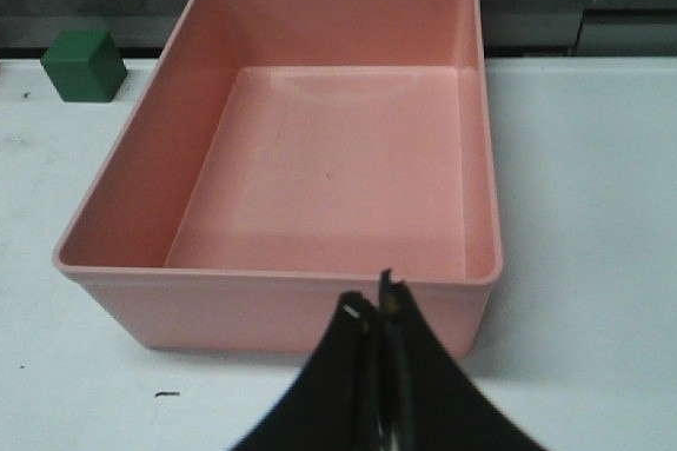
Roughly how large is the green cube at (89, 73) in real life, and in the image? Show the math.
Physical size: about 7.7 cm
Edges: (64, 30), (105, 102)
Apparent size = sqrt((105 - 64)^2 + (102 - 30)^2) = 83 px
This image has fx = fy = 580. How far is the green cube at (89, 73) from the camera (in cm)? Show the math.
Distance = focal length * physical size / apparent size = 580 * 7.7 / 83 = 53.8 cm
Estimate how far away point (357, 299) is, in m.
0.11
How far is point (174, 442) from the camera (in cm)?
34.6
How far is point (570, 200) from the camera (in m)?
0.45
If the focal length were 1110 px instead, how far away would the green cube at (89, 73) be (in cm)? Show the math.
Distance = focal length * physical size / apparent size = 1110 * 7.7 / 83 = 103.0 cm
